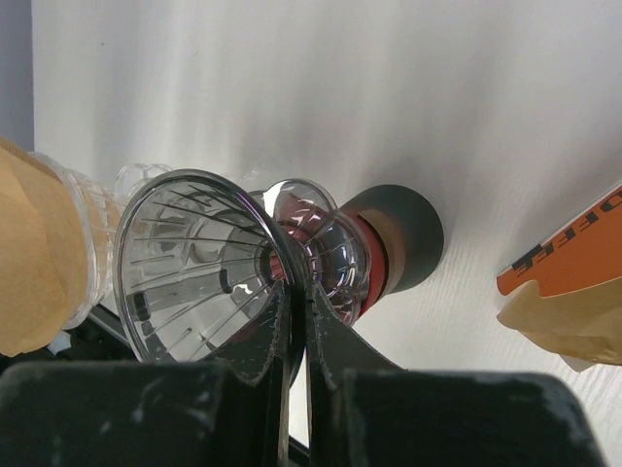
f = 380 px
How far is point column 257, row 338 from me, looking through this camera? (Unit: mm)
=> 89 mm
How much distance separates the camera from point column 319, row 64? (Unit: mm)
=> 339 mm
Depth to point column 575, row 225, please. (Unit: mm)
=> 245 mm
